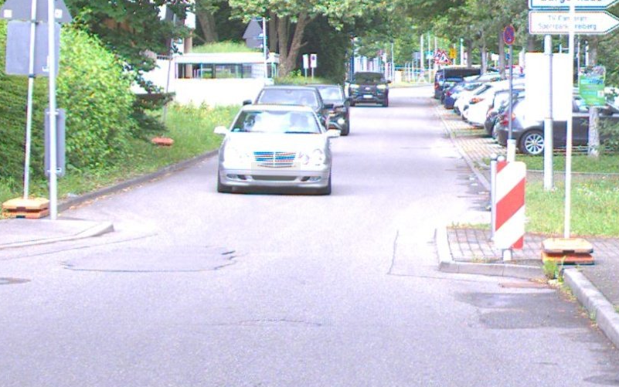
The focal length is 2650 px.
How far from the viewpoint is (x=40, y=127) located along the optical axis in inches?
1321

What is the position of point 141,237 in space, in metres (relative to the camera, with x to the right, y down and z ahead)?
(-1.80, 0.47, 28.48)

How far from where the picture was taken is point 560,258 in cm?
2440

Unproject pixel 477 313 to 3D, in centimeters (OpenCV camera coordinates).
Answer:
(121, 86, 1908)

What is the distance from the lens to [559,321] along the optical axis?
1840 centimetres

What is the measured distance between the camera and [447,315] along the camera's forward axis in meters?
18.7

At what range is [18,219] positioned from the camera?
2938 cm

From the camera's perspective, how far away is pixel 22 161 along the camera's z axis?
33.4 metres

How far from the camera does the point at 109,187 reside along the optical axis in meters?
36.4

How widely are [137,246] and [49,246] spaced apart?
102 cm

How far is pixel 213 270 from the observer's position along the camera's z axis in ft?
77.1

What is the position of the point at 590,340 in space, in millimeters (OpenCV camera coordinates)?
(1820, 944, 17096)

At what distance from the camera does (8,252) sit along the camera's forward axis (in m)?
25.2
